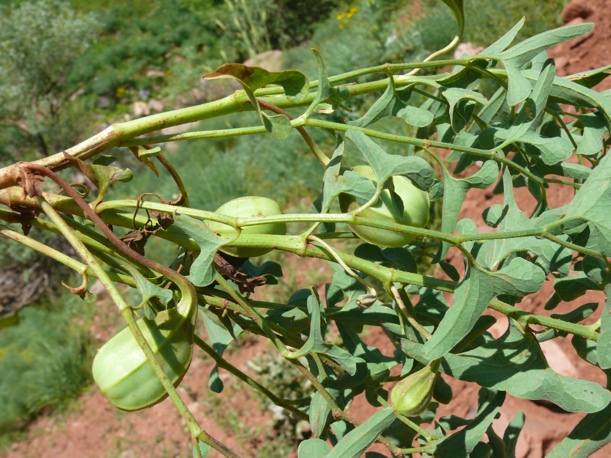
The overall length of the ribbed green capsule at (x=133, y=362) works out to 4.2 cm.
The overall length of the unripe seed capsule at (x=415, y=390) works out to 2.3 cm.
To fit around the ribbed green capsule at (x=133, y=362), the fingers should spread 2.6 cm.
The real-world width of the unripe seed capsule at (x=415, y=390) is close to 1.2 cm.
